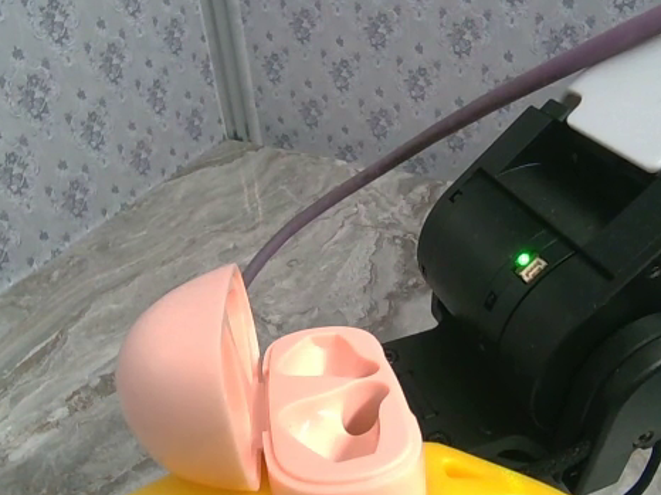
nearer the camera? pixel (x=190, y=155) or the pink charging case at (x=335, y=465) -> The pink charging case at (x=335, y=465).
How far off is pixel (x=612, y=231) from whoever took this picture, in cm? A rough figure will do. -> Approx. 14cm.
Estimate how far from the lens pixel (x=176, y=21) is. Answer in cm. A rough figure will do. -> Approx. 78cm.
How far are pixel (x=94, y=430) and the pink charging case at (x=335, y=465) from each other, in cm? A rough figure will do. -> Approx. 45cm.
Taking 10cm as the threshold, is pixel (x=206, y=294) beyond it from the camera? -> No.
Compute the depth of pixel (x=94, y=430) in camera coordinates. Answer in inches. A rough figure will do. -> Approx. 18in.
